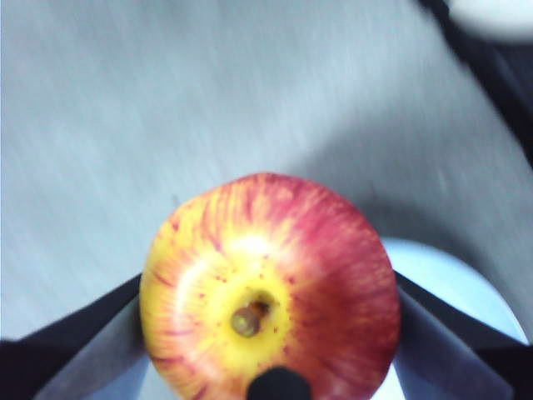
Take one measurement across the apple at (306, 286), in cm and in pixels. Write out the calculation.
Real size ≈ 6.2 cm
Edges: (141, 286), (396, 286)
Size in the image = 396 − 141 = 255 px
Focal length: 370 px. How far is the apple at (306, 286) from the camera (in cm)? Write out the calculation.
Depth = focal length × real size ÷ size in the image = 370 × 6.2 ÷ 255 = 9.0 cm
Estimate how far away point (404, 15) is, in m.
0.228
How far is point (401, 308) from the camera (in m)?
0.099
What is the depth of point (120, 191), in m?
0.214
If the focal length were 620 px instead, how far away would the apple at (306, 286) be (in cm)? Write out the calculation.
Depth = focal length × real size ÷ size in the image = 620 × 6.2 ÷ 255 = 15.1 cm
